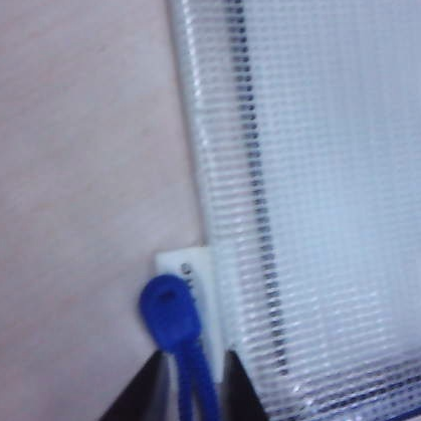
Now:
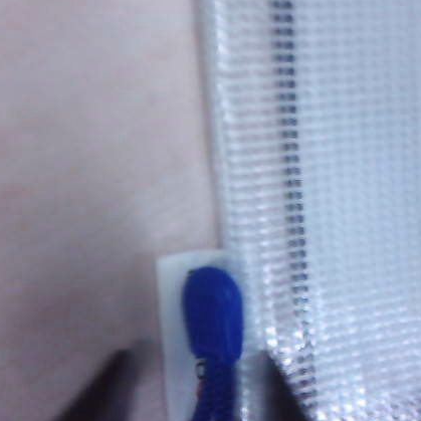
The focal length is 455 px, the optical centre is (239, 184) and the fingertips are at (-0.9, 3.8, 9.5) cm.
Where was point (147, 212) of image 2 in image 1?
[144, 219]
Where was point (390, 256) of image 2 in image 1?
[340, 247]
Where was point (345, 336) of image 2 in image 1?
[309, 312]
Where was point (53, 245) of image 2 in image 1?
[72, 248]
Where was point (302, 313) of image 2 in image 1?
[275, 295]
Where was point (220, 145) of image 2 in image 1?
[200, 164]
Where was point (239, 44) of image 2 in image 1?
[211, 88]
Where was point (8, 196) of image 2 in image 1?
[35, 211]
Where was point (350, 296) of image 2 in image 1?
[310, 280]
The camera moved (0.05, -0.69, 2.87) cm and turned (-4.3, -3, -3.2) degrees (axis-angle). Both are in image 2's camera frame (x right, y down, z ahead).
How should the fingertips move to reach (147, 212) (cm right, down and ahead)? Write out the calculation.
Match in image 1: (144, 219)
Lens distortion: small
Corrected for the turn = (144, 219) rotated by (4.3, 3, 3.2) degrees = (168, 180)
Disparity in y = 180 - 212 = -32 px
Pixels from centre = 180 - 184 = -4 px
Depth = (focal length * move down - pixels from centre * move ahead) / disparity = (455 * (-0.69) - (-4) * 2.87) / (-32) = (-313.95 - (-11.48)) / (-32) = -302.47 / (-32) = 9.5 cm
Right of the camera = (x - centre x) * depth / focal length = (147 - 239) * 9.5 / 455 = -1.9 cm
Down from the camera = (y - centre y) * depth / focal length = (212 - 184) * 9.5 / 455 = 0.6 cm
Offset = (right, down, depth) - fingertips = (-1.9, 0.6, 9.5) - (-0.9, 3.8, 9.5) = (-1.0, -3.2, 0.0) cm
Between the fingers? no
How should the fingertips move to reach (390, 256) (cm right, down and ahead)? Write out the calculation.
Match in image 1: (340, 247)
Lens distortion: small
Corrected for the turn = (340, 247) rotated by (4.3, 3, 3.2) degrees = (362, 219)
Disparity in y = 219 - 256 = -37 px
Pixels from centre = 219 - 184 = 35 px
Depth = (focal length * move down - pixels from centre * move ahead) / disparity = (455 * (-0.69) - 35 * 2.87) / (-37) = (-313.95 - 100.45) / (-37) = -414.4 / (-37) = 11.2 cm
Right of the camera = (x - centre x) * depth / focal length = (390 - 239) * 11.2 / 455 = 3.7 cm
Down from the camera = (y - centre y) * depth / focal length = (256 - 184) * 11.2 / 455 = 1.8 cm
Offset = (right, down, depth) - fingertips = (3.7, 1.8, 11.2) - (-0.9, 3.8, 9.5) = (4.6, -2.0, 1.7) cm
Between the fingers? no
